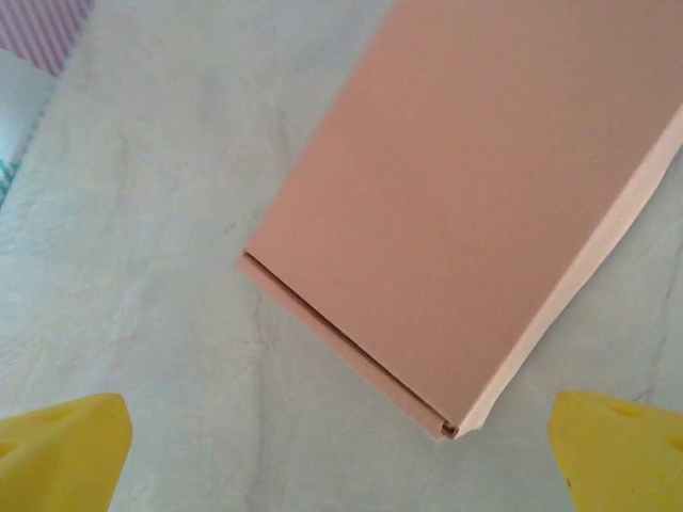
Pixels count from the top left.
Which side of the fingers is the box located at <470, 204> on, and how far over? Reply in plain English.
The horizontal offset in the image from the tool tip to the box located at <470, 204> is 4.0 cm to the right.

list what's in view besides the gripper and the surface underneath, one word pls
box

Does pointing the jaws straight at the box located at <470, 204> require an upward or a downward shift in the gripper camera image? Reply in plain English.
Going by the hand-eye camera, the hand must shift toward the box located at <470, 204> up.

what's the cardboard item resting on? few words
a pale, wrinkled fabric-like surface

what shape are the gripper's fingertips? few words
blunt, tapered wedges

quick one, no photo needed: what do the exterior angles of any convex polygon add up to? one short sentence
They always add up to 360 degrees.

